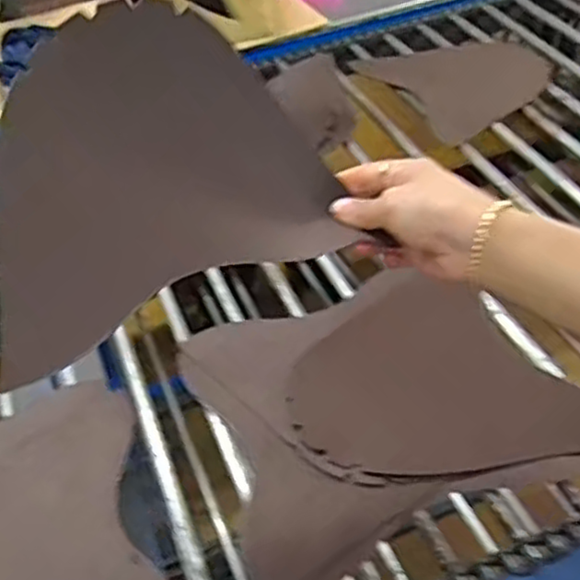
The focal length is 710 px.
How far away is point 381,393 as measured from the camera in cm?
60.9

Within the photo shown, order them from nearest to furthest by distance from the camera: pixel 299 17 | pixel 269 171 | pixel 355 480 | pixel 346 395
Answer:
pixel 269 171, pixel 355 480, pixel 346 395, pixel 299 17

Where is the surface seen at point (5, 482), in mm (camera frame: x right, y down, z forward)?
(-235, 160, 577)

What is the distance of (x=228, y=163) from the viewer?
495mm

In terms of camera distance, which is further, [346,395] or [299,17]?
[299,17]

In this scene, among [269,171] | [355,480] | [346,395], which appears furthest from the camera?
[346,395]

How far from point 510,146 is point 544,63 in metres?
0.202

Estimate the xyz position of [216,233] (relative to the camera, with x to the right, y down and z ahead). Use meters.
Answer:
(-0.050, -0.037, 0.498)

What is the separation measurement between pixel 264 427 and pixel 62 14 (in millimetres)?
860

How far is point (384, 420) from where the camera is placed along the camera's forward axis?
59.3cm

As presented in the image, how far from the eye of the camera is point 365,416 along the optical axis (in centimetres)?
59.3

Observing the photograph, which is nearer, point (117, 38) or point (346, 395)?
point (117, 38)

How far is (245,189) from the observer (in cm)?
49.7

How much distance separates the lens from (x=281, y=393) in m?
0.617

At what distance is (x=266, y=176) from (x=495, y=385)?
0.886ft

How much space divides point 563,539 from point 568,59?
736 millimetres

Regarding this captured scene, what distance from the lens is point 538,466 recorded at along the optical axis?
54.4cm

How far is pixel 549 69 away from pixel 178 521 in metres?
0.785

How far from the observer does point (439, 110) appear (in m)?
0.955

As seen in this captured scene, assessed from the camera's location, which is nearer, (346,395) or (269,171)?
(269,171)

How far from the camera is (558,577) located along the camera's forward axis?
0.446 m

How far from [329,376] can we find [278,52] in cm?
64.7

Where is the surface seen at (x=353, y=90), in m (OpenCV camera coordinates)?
(0.087, -0.267, 1.014)
